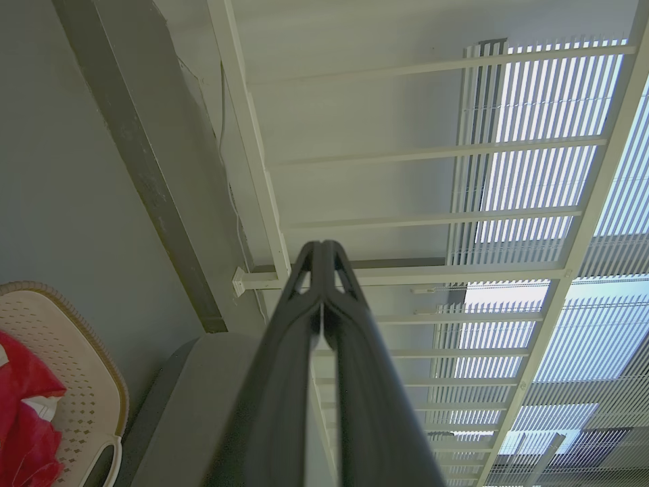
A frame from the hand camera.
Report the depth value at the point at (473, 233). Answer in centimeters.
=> I'd say 91.9 centimeters.
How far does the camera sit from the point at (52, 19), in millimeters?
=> Roughly 463 millimeters.
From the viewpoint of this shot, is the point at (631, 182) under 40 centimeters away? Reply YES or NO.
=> NO
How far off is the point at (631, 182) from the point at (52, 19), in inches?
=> I'd say 53.8 inches.
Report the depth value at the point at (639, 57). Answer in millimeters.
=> Around 578 millimeters.
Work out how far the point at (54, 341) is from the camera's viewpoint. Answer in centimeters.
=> It's about 38.1 centimeters away.
